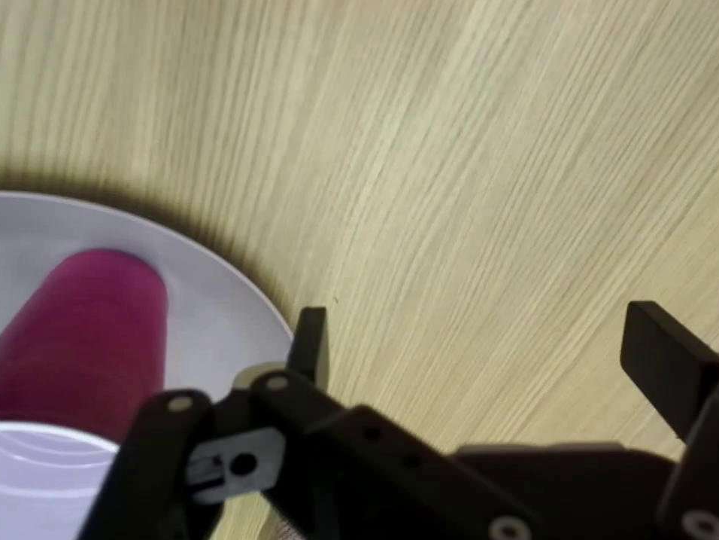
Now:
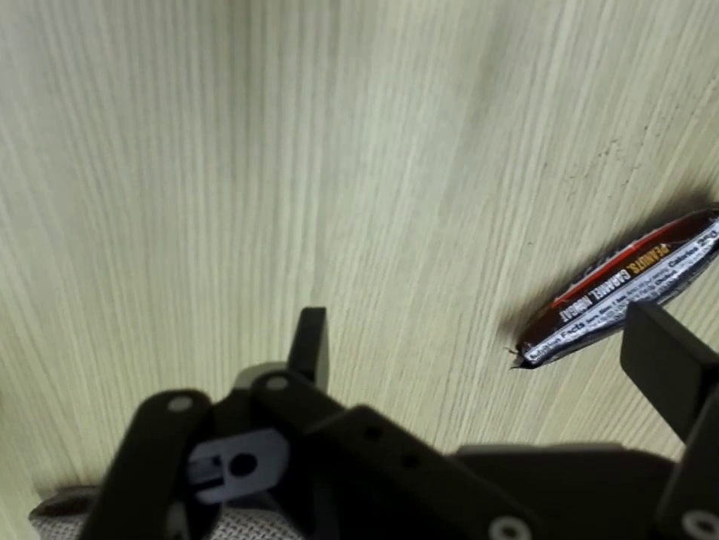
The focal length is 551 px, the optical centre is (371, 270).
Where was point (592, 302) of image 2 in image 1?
out of view
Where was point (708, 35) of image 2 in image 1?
out of view
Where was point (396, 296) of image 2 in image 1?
[601, 397]
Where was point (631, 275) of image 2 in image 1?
out of view
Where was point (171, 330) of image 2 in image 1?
[439, 404]
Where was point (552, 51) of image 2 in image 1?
out of view
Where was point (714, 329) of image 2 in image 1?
out of view
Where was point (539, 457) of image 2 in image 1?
on the gripper
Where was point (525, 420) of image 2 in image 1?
hidden
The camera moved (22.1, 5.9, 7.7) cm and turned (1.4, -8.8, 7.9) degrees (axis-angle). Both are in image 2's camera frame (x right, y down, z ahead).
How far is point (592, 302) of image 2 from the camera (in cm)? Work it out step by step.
Same point in image 1: out of view, so can't triangulate
Depth by eye ≈ 27.8 cm
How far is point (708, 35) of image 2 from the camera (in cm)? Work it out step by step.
Same point in image 1: out of view, so can't triangulate
Depth by eye ≈ 22.1 cm
